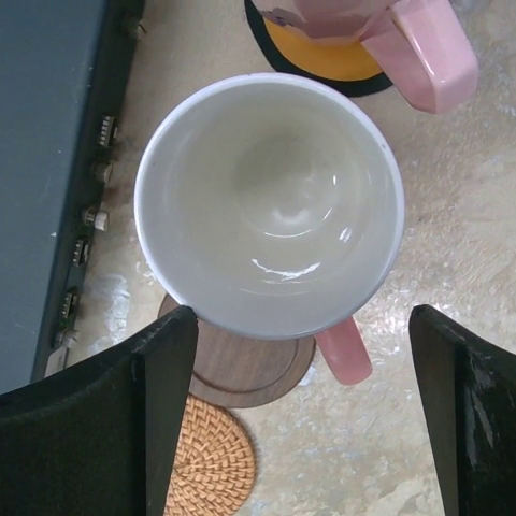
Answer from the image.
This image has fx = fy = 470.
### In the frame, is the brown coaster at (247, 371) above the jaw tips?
no

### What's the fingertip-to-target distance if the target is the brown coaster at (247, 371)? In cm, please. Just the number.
13.1

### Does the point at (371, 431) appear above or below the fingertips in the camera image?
below

